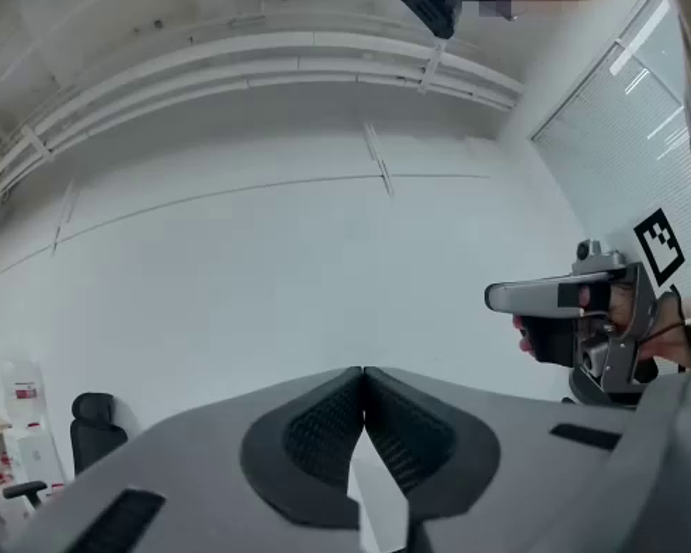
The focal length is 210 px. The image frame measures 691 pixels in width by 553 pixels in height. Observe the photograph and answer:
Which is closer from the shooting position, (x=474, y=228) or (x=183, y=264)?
(x=183, y=264)

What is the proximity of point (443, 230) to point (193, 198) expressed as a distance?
1366 millimetres

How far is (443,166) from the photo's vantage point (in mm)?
1216

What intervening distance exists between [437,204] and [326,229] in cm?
66.4

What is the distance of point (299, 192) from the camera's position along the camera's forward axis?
1039 mm

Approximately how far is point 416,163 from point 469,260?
2.291ft

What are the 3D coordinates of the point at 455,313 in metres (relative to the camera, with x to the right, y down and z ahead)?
(0.533, 0.188, 0.946)

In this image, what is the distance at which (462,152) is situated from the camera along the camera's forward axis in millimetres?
1295

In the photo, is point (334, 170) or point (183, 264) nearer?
point (183, 264)

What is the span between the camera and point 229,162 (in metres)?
1.055

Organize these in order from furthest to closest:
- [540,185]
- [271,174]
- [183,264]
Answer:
1. [540,185]
2. [271,174]
3. [183,264]

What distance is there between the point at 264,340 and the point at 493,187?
1702 millimetres

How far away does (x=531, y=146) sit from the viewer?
1.138m

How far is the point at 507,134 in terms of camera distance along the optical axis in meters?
1.297

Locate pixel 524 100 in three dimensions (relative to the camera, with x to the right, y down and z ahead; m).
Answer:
(1.367, -1.368, 0.985)

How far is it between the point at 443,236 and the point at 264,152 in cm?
113.1

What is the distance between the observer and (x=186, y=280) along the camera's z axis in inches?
34.27

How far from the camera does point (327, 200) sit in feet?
3.422

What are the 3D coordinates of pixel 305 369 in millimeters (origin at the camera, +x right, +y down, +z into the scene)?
(-165, 380, 828)

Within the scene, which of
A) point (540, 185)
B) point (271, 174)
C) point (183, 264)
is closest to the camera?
point (183, 264)

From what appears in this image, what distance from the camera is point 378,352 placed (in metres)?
0.870

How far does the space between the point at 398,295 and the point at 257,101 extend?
1662 mm
